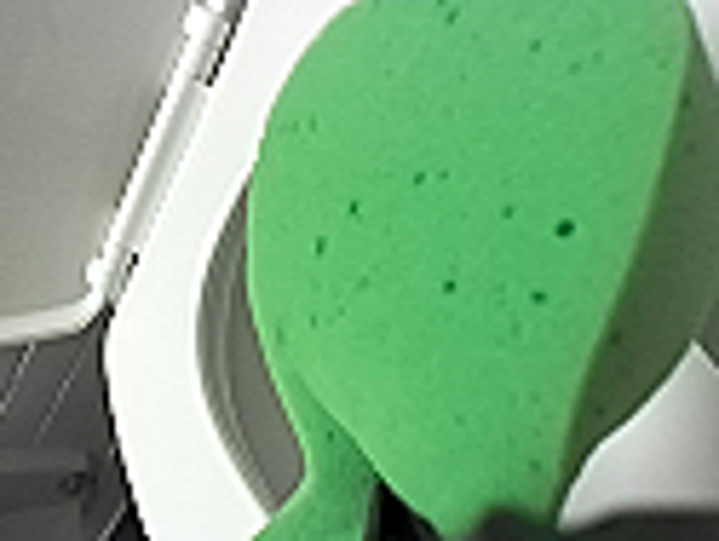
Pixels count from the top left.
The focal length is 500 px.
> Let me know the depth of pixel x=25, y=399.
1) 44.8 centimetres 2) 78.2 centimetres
2
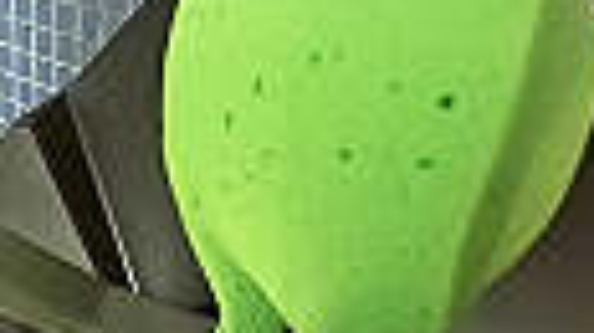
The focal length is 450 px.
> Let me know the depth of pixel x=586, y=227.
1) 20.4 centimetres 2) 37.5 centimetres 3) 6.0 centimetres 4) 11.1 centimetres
1
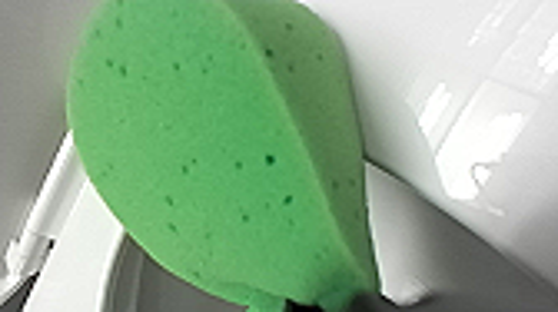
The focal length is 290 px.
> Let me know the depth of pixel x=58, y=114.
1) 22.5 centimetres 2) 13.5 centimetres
1
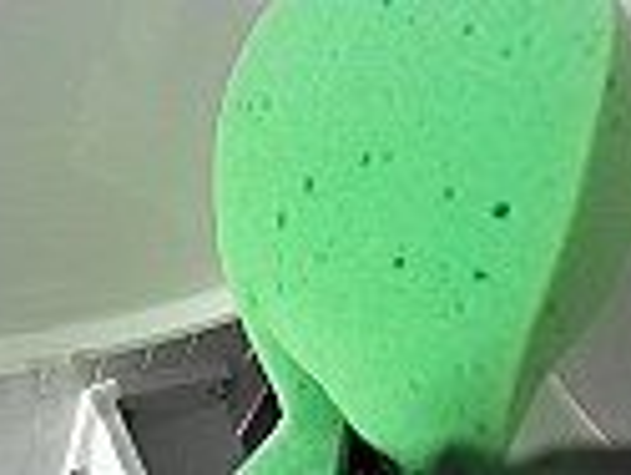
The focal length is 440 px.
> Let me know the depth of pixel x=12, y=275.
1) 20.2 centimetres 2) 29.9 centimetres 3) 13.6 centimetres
1
